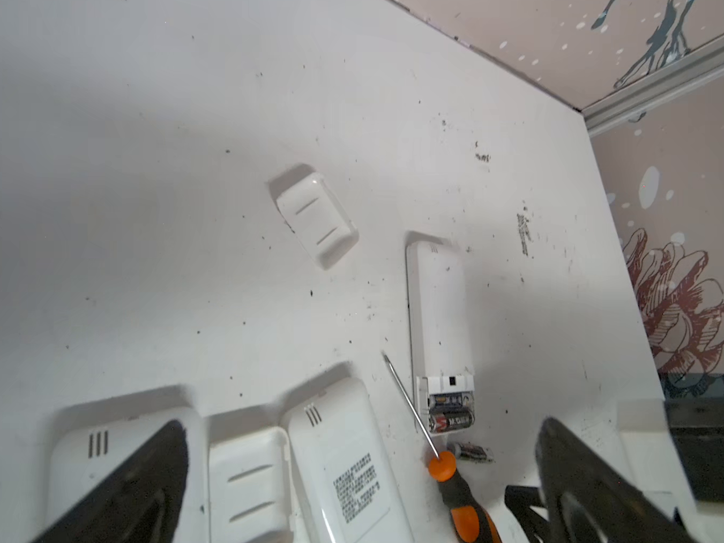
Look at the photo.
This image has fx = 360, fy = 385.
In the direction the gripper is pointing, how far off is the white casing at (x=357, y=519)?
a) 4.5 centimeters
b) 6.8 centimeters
a
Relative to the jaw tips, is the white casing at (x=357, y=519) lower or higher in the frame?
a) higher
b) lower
b
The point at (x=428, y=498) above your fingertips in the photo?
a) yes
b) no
b
